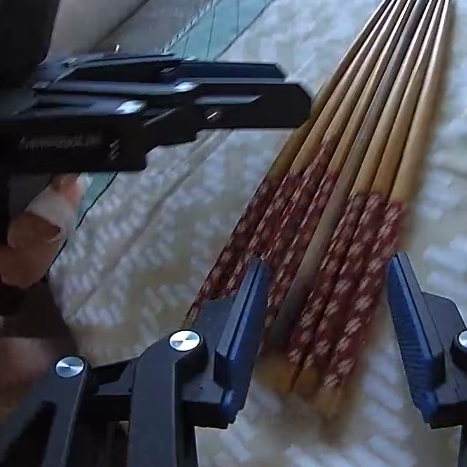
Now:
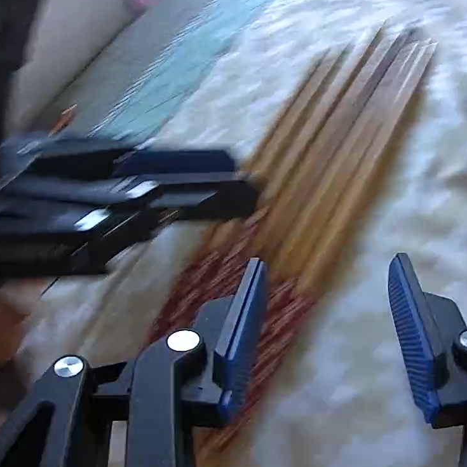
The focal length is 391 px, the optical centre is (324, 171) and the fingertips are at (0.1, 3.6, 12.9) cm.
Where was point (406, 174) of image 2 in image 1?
[458, 101]
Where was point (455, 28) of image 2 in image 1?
out of view
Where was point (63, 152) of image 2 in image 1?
[107, 63]
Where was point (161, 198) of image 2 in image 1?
[206, 97]
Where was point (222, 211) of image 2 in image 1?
[273, 118]
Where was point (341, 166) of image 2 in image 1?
[399, 94]
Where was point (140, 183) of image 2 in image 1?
[184, 83]
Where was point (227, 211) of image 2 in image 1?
[280, 120]
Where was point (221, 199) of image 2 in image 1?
[270, 103]
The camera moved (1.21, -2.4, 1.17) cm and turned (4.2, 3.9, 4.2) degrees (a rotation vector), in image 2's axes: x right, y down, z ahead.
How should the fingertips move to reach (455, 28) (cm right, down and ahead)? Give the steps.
Same point in image 1: out of view, so can't triangulate
Depth ≈ 20.8 cm
Right of the camera ≈ 7.7 cm
Down from the camera ≈ -8.4 cm
Offset = (right, down, depth) − fingertips = (7.7, -8.4, 20.8) − (0.1, 3.6, 12.9) = (7.6, -12.0, 7.9) cm
Between the fingers? no
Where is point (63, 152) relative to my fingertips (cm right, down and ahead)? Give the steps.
Same point in image 1: (107, 63)
Lens distortion: too large to triangulate
Depth ≈ 14.5 cm
Right of the camera ≈ -11.6 cm
Down from the camera ≈ -0.9 cm
Offset = (right, down, depth) − fingertips = (-11.6, -0.9, 14.5) − (0.1, 3.6, 12.9) = (-11.7, -4.5, 1.6) cm
Between the fingers? no
